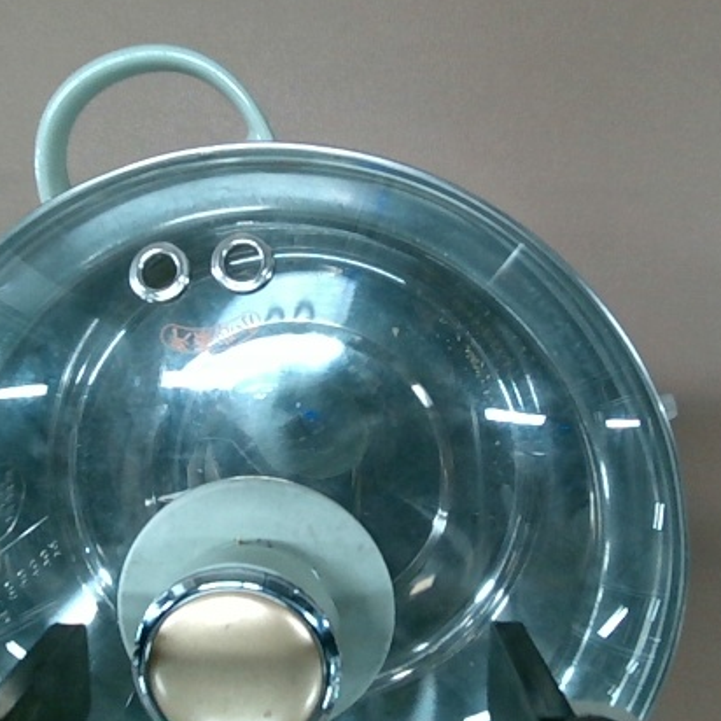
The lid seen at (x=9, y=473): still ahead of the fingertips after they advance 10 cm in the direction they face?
nope
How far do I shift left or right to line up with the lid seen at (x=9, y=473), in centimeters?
9.4 cm left
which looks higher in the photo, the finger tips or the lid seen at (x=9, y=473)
the lid seen at (x=9, y=473)
